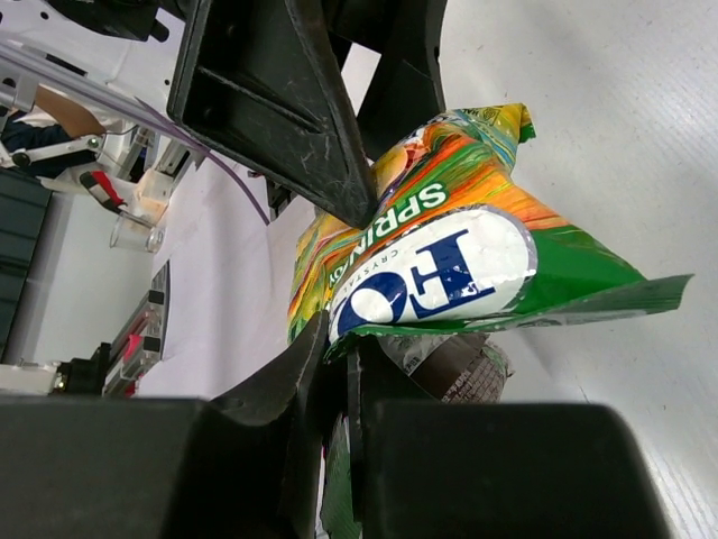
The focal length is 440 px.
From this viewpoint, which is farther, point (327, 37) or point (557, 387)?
point (557, 387)

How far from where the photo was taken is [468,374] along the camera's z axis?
13.8cm

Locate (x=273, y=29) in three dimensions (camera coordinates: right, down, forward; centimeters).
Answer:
(-2.9, -8.2, 14.6)

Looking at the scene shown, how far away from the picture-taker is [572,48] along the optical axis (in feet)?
1.011

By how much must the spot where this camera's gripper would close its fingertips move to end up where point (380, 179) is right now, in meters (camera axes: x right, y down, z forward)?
(0.014, -0.050, 0.000)

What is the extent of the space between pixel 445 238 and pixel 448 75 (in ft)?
1.150

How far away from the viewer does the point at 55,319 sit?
2.890m

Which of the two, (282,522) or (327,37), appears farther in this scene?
(327,37)

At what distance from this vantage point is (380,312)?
106 mm

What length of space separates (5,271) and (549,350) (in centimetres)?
356.4

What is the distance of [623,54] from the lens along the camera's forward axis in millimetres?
278

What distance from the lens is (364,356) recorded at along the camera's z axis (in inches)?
4.13

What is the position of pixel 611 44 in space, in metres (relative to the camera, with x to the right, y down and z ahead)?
(0.166, -0.152, 0.285)

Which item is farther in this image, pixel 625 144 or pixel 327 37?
pixel 625 144

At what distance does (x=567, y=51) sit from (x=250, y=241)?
1.571 feet

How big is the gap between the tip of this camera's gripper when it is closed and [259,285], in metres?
0.463

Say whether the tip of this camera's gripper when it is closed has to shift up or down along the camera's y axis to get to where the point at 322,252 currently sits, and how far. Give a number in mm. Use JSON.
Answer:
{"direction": "up", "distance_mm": 26}

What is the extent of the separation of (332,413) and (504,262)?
0.192 ft

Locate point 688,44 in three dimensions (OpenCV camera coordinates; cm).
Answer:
(18.9, -13.3, 25.0)

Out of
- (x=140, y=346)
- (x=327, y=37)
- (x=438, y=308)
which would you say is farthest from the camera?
(x=140, y=346)

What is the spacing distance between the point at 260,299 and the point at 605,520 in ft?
1.873

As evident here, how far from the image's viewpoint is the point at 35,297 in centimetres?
286.7

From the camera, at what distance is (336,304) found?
0.402ft

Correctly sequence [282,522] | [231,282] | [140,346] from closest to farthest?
[282,522], [231,282], [140,346]

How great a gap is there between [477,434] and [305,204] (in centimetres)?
52.8

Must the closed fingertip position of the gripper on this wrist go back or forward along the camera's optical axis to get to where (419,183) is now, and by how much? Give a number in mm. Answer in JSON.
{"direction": "back", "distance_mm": 19}

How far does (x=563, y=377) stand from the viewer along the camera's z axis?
256 mm
